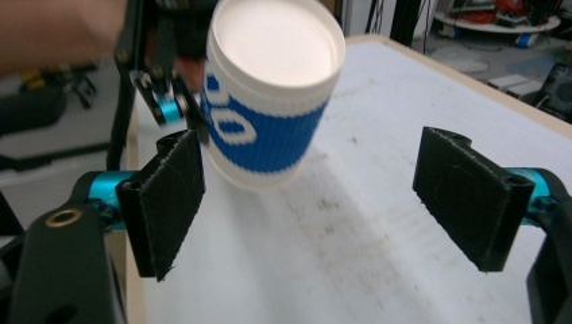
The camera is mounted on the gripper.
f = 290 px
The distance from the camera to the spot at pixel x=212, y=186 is 319 mm.
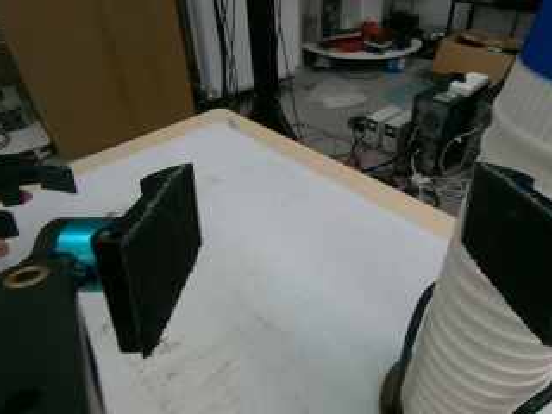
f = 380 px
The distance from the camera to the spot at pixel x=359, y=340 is 369 mm.
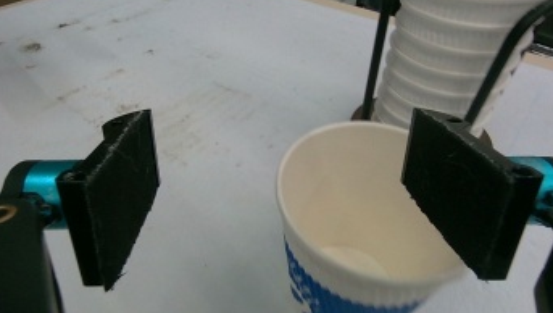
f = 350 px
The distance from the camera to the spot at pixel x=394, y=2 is 215 mm.
